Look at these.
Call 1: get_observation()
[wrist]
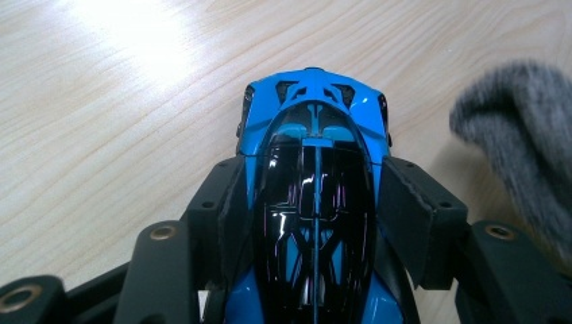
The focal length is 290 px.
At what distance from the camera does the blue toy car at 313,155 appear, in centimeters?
Roughly 9.2 centimetres.
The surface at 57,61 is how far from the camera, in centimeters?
17.2 centimetres from the camera.
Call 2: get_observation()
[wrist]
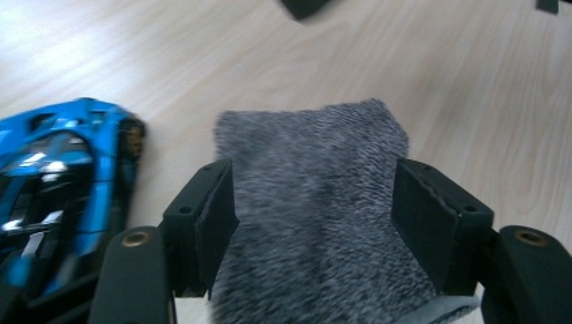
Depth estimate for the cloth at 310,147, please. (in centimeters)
Approximately 18.1 centimetres.
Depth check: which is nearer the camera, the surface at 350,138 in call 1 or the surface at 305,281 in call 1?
The closer one is the surface at 305,281 in call 1.
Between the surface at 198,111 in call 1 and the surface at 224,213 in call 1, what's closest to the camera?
It's the surface at 224,213 in call 1.
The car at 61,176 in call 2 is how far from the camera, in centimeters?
Roughly 13.1 centimetres.
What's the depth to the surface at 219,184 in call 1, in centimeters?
It's 8.1 centimetres away.
